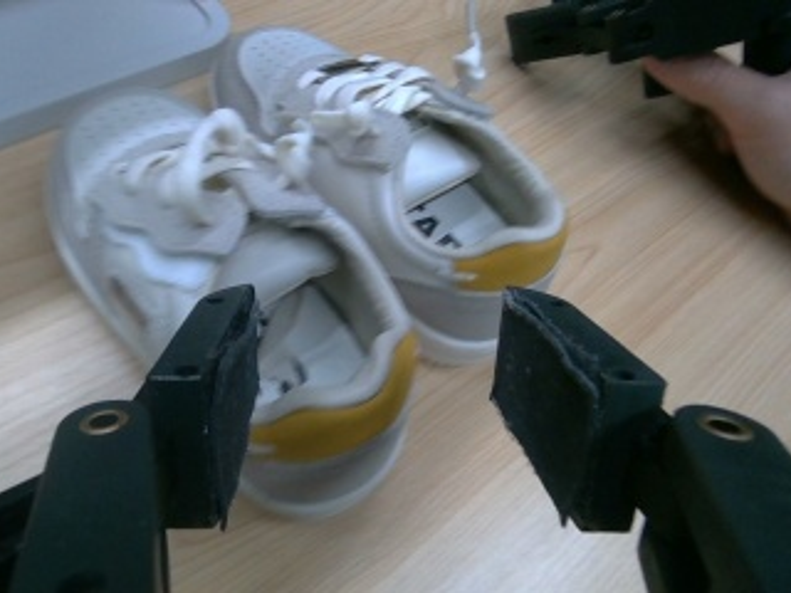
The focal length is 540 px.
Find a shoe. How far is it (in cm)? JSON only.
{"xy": [186, 213], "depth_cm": 12.0}
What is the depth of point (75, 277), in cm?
19.2
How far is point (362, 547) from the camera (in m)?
0.17
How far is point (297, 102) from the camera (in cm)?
18.1
